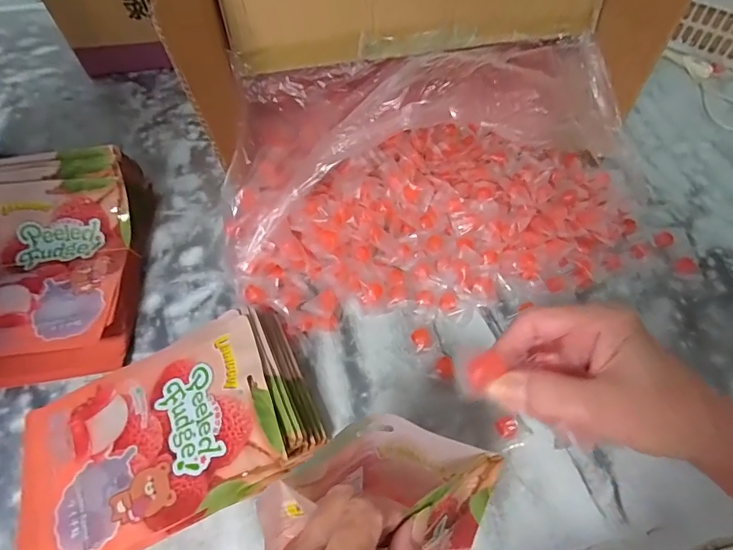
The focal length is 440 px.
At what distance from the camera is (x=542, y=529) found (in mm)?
395

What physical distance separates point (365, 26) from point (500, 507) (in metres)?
0.522

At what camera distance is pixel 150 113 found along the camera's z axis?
2.378 ft

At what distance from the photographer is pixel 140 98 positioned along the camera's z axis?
745 mm

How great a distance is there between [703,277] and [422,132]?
403mm

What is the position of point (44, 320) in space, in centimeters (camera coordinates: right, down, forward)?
(-34.1, 4.9, 49.0)

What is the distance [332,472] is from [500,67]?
43.7 cm

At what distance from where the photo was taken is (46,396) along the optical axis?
0.484 metres

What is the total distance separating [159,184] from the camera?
0.648 metres

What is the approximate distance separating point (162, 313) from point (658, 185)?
2.244ft

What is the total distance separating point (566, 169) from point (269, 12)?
42.4cm

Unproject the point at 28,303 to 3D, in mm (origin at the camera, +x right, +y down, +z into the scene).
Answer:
(-365, 31, 499)

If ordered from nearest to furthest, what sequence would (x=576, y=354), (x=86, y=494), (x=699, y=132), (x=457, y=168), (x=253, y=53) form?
1. (x=576, y=354)
2. (x=86, y=494)
3. (x=253, y=53)
4. (x=457, y=168)
5. (x=699, y=132)

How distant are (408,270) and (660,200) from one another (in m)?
0.387

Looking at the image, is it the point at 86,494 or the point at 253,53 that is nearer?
the point at 86,494

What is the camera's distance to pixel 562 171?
597mm

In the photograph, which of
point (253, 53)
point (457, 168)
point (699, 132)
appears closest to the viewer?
point (253, 53)

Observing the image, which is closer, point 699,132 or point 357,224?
point 357,224

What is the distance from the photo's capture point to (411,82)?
0.484 m

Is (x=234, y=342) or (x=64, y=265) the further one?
(x=64, y=265)

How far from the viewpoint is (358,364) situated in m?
0.486

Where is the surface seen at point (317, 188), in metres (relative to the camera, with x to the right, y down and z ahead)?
(-0.062, -0.112, 0.576)

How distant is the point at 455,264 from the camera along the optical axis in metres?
0.524
